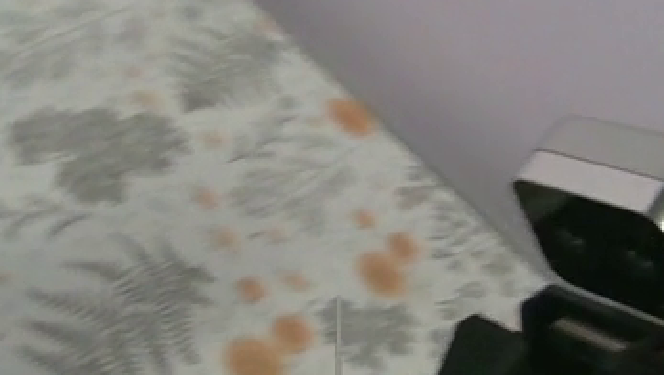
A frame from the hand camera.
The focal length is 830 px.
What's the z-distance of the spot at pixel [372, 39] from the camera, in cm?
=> About 81 centimetres.
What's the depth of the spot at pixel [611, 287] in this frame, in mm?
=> About 208 millimetres.
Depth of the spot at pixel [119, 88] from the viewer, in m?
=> About 0.62 metres.
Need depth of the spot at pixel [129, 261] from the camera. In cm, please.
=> About 52 centimetres.
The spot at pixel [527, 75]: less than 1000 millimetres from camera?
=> Yep.
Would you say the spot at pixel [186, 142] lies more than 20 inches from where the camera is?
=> Yep.
